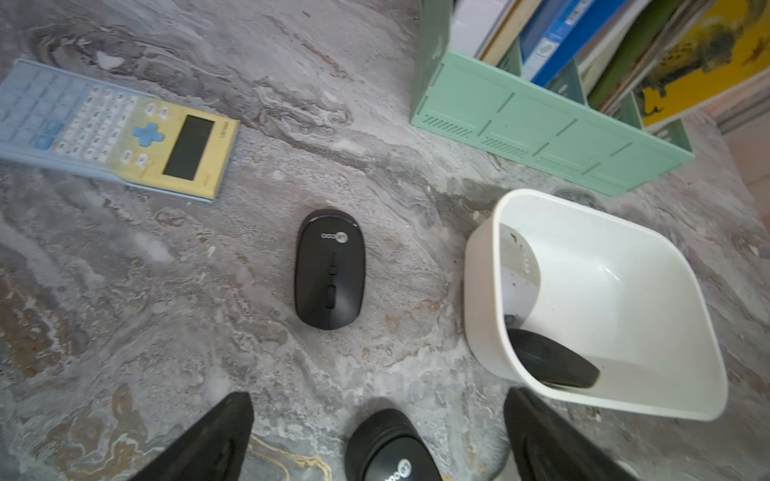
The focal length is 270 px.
- how far r the fingers from the dark mouse located at (330, 269)
A rough figure will do.
- 12 cm
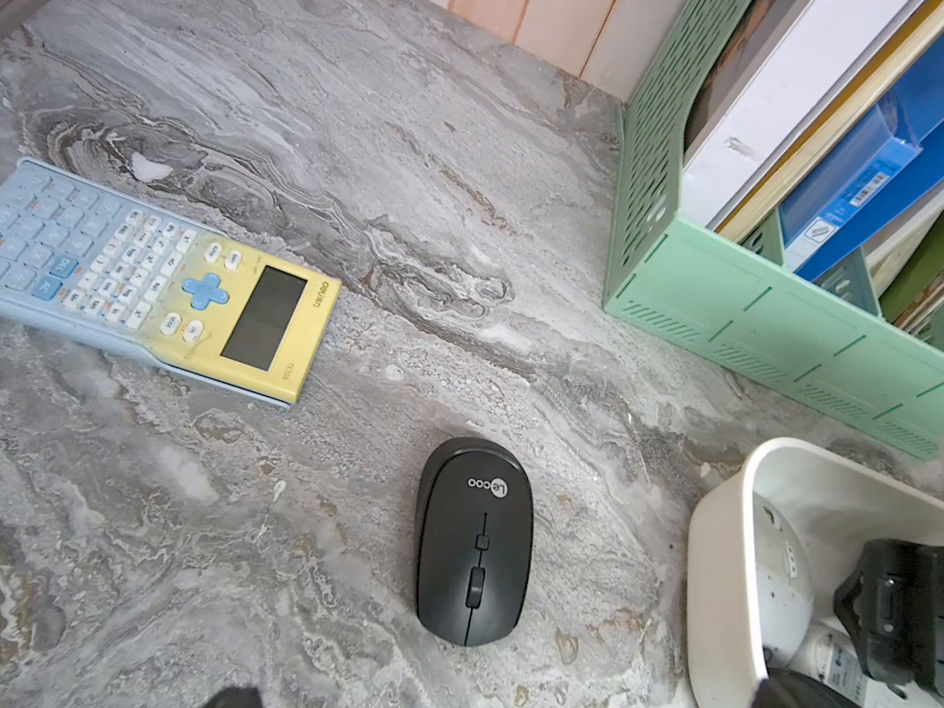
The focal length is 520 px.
- how far r the fingers from the white storage box located at (842, 503)
A rough figure will do.
- 32 cm
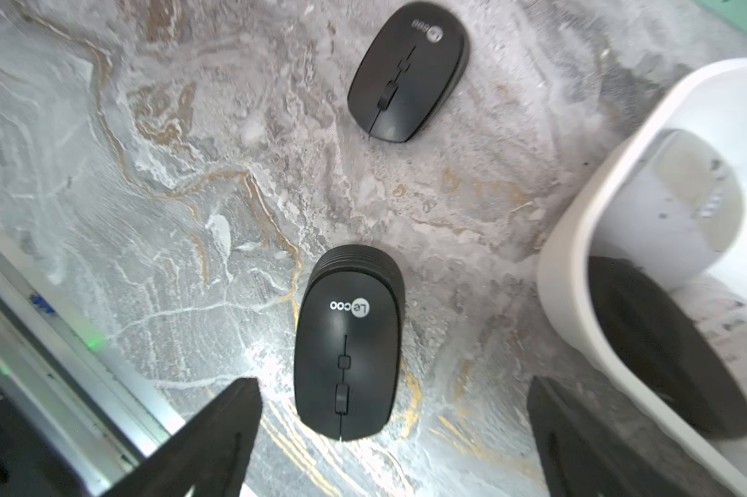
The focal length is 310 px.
- how far r the fingers from the white storage box located at (746, 104)
A rough figure will do.
- 23 cm
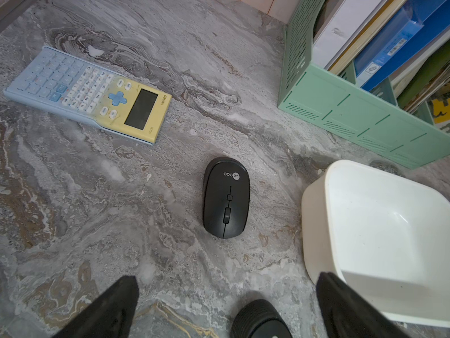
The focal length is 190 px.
- how far r the fingers from the black mouse located at (227, 187)
A rough figure will do.
- 13 cm
